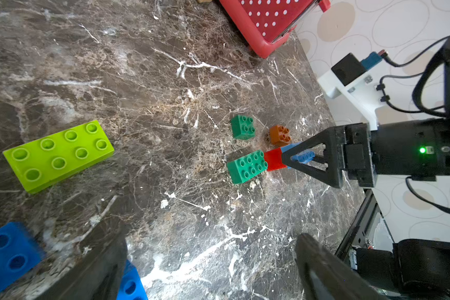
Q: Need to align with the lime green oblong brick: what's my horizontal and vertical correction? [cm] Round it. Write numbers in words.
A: Left by twelve centimetres, up by two centimetres
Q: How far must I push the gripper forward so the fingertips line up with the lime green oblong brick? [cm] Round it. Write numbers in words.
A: Six centimetres
